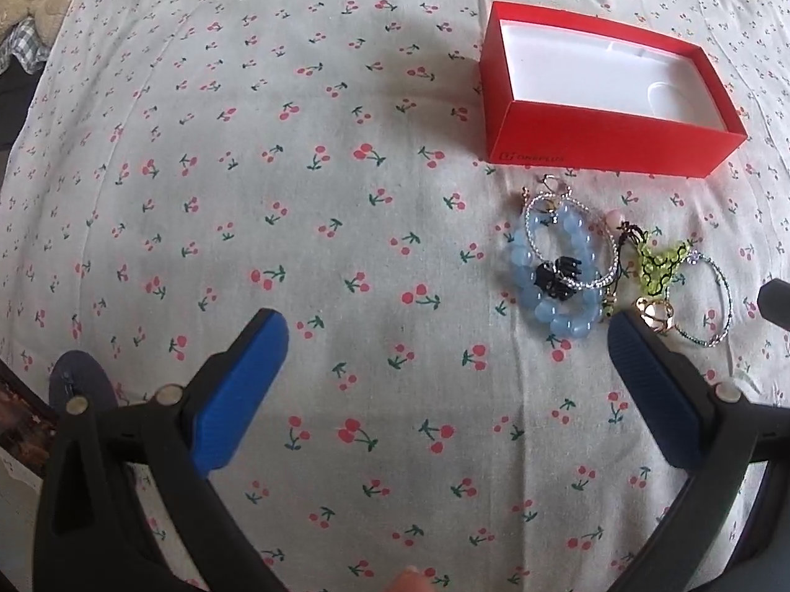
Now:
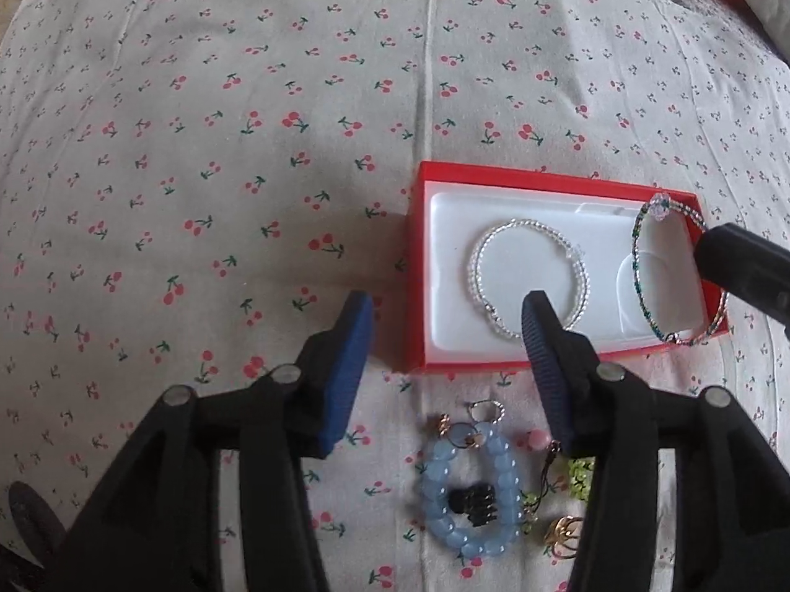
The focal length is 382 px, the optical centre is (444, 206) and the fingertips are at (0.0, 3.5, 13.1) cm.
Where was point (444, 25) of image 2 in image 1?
out of view
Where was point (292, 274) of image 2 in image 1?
[394, 90]
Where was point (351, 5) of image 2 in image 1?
out of view
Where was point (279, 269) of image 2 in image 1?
[384, 88]
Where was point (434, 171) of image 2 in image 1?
[505, 10]
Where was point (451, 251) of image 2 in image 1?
[520, 61]
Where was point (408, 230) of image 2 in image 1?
[481, 67]
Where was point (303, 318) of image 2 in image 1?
[405, 118]
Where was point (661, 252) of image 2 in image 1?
[678, 85]
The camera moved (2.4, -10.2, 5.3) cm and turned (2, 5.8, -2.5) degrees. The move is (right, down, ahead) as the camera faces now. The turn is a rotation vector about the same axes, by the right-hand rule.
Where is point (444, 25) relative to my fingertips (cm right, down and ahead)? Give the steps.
Match in image 1: out of view, so can't triangulate
Depth ≈ 29.1 cm
Right of the camera ≈ 0.0 cm
Down from the camera ≈ -14.9 cm
From the fingertips = (right, down, depth) − fingertips = (0.0, -14.9, 29.1) − (0.0, 3.5, 13.1) = (0.0, -18.4, 16.0) cm
Is that point where the fingertips would close? no
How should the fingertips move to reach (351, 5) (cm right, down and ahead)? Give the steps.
Match in image 1: out of view, so can't triangulate
Depth ≈ 27.6 cm
Right of the camera ≈ -7.7 cm
Down from the camera ≈ -16.4 cm
From the fingertips = (right, down, depth) − fingertips = (-7.7, -16.4, 27.6) − (0.0, 3.5, 13.1) = (-7.7, -19.9, 14.5) cm
Is that point where the fingertips would close? no
